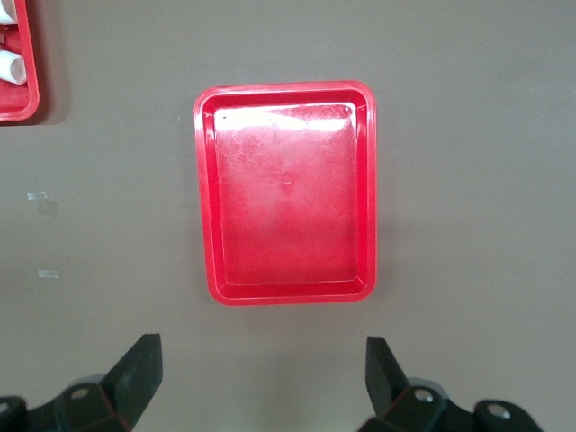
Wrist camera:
Give the horizontal offset in the image from the fingertips to the plain red tray at column 286, row 150. In cm, please. Answer in JSON. Use signs: + is right.
Answer:
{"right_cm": 0.9}
Given the gripper's current pointing direction, how far ahead of the fingertips is the plain red tray at column 286, row 150 (cm)? Answer in JSON.
Answer:
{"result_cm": 39.3}
How far is the plain red tray at column 286, row 150 displaced vertically from the end effector's aim, in the end effector frame (cm)? Answer in JSON. Count down as positive.
Answer:
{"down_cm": -11.8}
